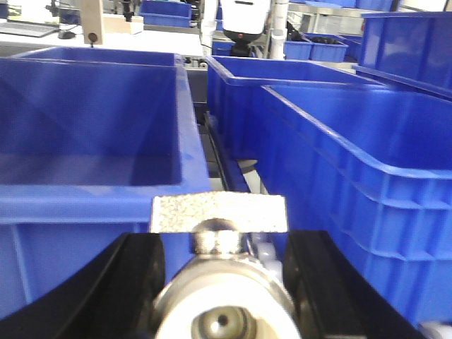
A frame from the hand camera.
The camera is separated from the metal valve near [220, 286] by 8.0 cm.
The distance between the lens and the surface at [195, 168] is 22.7 cm.
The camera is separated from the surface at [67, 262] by 21.3 cm.
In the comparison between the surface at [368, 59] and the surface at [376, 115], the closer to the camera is the surface at [376, 115].
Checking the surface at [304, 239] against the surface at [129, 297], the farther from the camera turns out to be the surface at [304, 239].
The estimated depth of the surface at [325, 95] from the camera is 63.5 cm.
